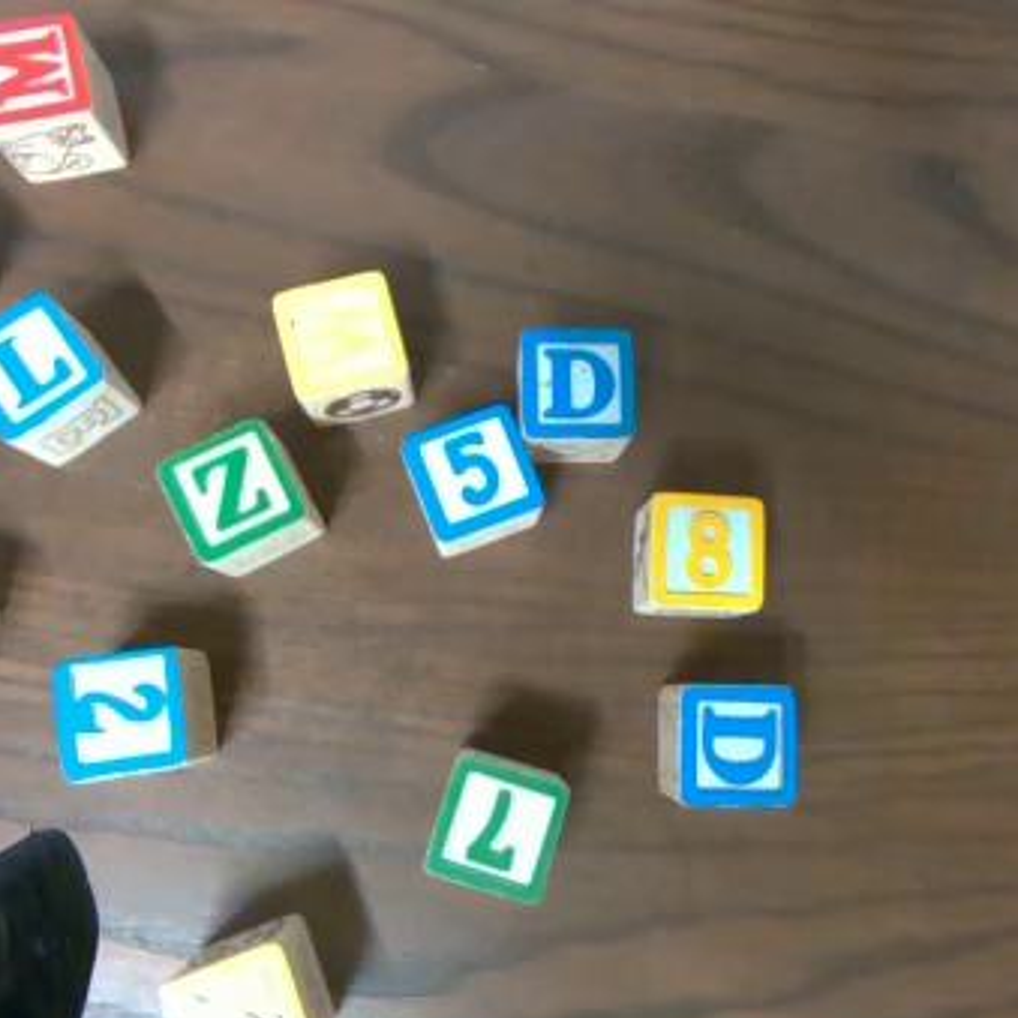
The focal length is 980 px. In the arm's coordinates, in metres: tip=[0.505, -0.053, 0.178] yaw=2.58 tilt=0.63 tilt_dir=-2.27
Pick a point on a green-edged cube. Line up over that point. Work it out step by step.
Green-edged cube: at (505, 800)
Going straight down, the gripper lands at: (502, 792)
Error right in the image ≈ 0.001 m
Error up in the image ≈ -0.002 m
Image right, in the arm's axes = (cos(yaw), sin(yaw)) = (cos(2.58), sin(2.58)) = (-0.846, 0.533)
Image up, in the arm's axes = (-sin(yaw), cos(yaw)) = (-0.533, -0.846)
Move = error right × image right + error up × image up = 0.001 × (-0.846, 0.533) + (-0.002) × (-0.533, -0.846) = (0.000, 0.002) m
New position = tip + move = (0.505, -0.053) + (0.000, 0.002) = (0.505, -0.051) m
Length of the move = √(0.000² + 0.002²) = 0.002 m
Lined up before the move (within 0.02 m)? 0.002 < 0.02, so yes
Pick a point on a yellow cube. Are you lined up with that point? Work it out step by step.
Yellow cube: at (340, 334)
Going straight down, the gripper lands at: (502, 792)
Error right in the image ≈ -0.045 m
Error up in the image ≈ 0.118 m
Image right, in the arm's axes = (cos(yaw), sin(yaw)) = (cos(2.58), sin(2.58)) = (-0.846, 0.533)
Image up, in the arm's axes = (-sin(yaw), cos(yaw)) = (-0.533, -0.846)
Move = error right × image right + error up × image up = -0.045 × (-0.846, 0.533) + 0.118 × (-0.533, -0.846) = (-0.025, -0.124) m
New position = tip + move = (0.505, -0.053) + (-0.025, -0.124) = (0.480, -0.177) m
Length of the move = √((-0.025)² + (-0.124)²) = 0.126 m
Lined up (within 0.02 m)? 0.126 ≥ 0.02, so no
